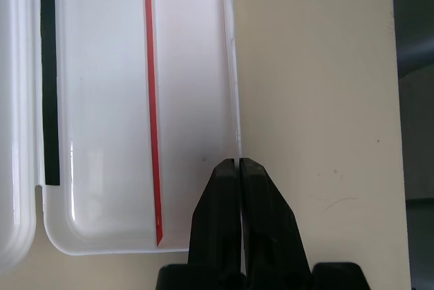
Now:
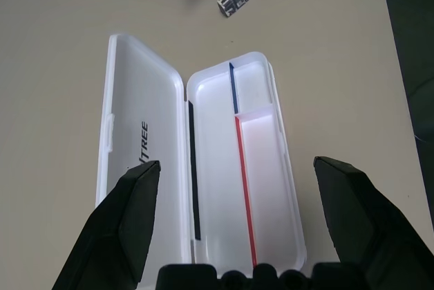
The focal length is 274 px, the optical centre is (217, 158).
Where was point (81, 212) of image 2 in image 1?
out of view
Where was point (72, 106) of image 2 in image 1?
out of view
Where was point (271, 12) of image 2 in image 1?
out of view
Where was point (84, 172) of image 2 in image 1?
out of view
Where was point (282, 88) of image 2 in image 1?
out of view
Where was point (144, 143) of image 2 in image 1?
out of view
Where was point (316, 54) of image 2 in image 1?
out of view
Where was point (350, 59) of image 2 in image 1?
out of view
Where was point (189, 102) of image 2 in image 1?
out of view
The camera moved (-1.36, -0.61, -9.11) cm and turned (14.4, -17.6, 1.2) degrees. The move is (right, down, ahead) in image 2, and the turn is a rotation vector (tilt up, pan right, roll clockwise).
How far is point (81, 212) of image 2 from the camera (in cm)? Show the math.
Match in image 1: out of view, so can't triangulate
Estimated depth ≈ 30.4 cm
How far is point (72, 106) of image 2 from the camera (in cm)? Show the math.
Match in image 1: out of view, so can't triangulate
Estimated depth ≈ 37.1 cm
